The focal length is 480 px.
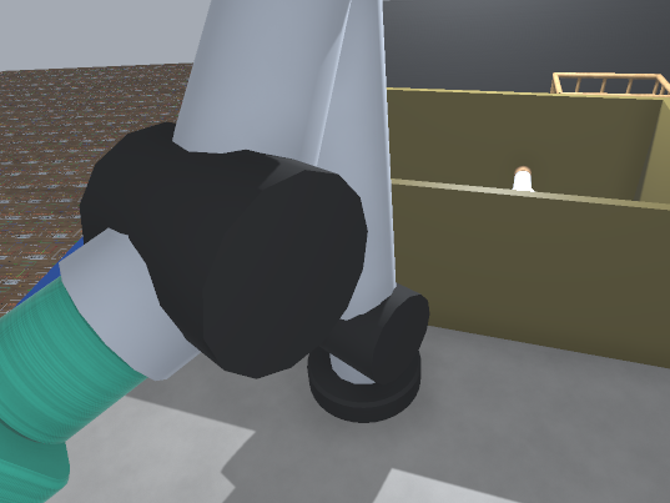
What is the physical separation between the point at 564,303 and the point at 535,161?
38.8 centimetres

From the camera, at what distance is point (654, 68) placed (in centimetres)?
124.5

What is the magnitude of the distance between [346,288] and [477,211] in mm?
341

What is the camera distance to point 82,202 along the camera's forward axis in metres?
0.263

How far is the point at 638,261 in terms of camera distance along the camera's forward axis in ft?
1.748

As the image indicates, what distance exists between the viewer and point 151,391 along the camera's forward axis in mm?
630

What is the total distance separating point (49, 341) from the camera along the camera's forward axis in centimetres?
22.4

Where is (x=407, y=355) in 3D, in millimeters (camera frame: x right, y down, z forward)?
(83, 118, 554)

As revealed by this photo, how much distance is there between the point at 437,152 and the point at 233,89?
2.484ft

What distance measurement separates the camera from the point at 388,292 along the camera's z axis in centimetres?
50.8

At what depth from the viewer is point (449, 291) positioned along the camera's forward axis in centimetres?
64.4

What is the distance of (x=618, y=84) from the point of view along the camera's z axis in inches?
50.26

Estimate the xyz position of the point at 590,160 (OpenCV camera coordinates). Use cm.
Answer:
(46.4, -16.5, 85.7)

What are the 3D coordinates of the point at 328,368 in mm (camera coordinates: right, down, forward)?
(-7, 142, 592)

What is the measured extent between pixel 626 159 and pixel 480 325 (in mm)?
449

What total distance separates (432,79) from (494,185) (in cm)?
50.6

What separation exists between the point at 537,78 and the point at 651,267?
921 mm

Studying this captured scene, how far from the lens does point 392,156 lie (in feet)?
3.232
